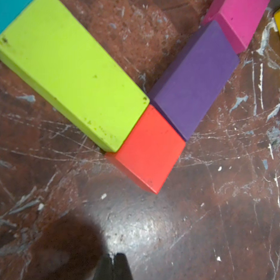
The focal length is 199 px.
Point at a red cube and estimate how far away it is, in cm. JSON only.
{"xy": [150, 149], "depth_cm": 9.5}
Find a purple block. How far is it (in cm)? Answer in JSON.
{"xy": [197, 78], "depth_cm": 10.5}
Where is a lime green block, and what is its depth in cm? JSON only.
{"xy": [74, 70], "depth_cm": 8.0}
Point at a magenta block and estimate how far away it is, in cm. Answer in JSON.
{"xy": [242, 4], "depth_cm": 11.8}
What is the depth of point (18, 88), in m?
0.086
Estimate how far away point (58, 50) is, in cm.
7.7
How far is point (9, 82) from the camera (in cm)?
8.4
